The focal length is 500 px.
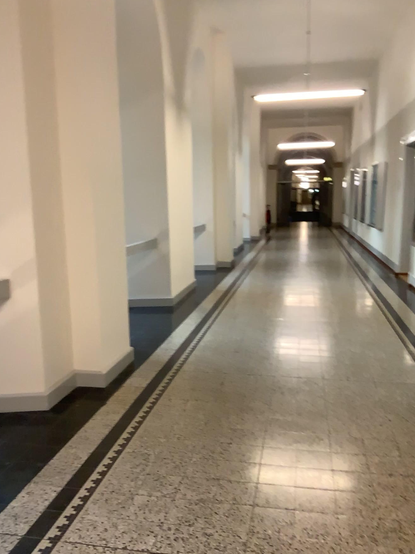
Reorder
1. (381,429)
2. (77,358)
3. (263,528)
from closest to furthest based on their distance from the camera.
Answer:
(263,528) < (381,429) < (77,358)

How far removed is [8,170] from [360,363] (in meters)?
3.25

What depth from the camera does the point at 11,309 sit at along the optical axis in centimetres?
353

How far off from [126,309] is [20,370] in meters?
1.29

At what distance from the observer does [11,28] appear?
3.30 m

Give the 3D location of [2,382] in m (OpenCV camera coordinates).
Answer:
(-1.46, 0.75, 3.58)

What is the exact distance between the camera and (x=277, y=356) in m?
4.67

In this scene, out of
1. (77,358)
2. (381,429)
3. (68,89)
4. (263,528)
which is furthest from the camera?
(77,358)

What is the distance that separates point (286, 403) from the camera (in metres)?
3.66

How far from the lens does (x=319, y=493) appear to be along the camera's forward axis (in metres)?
2.55

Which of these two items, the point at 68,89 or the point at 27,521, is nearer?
the point at 27,521

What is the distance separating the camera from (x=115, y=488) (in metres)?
2.62

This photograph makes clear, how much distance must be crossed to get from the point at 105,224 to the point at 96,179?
1.29ft

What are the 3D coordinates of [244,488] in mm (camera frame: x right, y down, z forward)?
(192, 1094, 2599)

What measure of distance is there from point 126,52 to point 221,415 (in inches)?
142

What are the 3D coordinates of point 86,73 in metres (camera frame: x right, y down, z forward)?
(-0.89, -1.51, 3.74)

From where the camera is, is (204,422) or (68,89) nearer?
(204,422)

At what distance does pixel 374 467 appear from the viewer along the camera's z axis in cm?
279

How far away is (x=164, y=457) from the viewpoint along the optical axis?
292 centimetres

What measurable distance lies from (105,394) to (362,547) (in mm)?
2294

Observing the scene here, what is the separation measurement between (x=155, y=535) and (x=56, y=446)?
43.9 inches

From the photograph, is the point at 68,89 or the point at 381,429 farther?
the point at 68,89

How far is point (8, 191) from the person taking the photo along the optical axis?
3395mm
